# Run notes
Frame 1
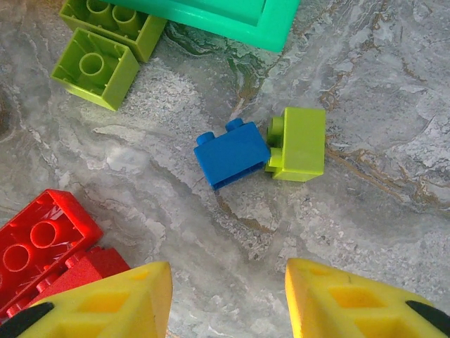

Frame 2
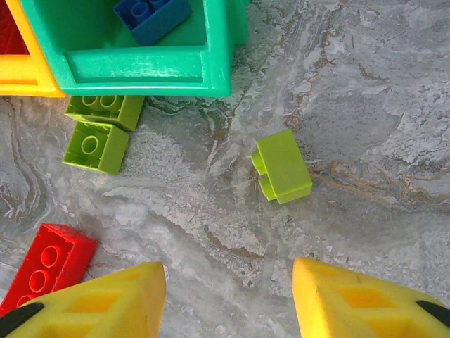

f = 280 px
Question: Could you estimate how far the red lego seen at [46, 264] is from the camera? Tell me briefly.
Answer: 0.170 m or so.

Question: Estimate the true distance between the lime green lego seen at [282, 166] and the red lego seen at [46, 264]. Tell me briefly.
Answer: Roughly 0.157 m.

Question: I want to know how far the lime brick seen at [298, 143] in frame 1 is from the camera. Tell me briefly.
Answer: Around 0.128 m.

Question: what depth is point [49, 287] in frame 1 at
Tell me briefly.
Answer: Looks like 0.120 m.

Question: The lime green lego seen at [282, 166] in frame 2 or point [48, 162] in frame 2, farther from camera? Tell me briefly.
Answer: Point [48, 162] in frame 2 is further.

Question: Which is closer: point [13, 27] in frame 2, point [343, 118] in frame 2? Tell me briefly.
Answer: Point [343, 118] in frame 2 is the nearer one.

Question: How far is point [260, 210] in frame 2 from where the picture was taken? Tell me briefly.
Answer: 0.166 m.

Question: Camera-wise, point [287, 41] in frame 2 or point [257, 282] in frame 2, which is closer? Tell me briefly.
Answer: Point [257, 282] in frame 2 is nearer the lens.

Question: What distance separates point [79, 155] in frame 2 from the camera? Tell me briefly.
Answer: Approximately 0.191 m.

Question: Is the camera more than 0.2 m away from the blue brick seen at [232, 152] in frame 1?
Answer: No

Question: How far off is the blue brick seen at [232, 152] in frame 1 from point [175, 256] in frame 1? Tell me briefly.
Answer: approx 0.068 m

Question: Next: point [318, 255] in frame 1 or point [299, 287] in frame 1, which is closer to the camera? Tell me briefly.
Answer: It looks like point [299, 287] in frame 1 is nearer.

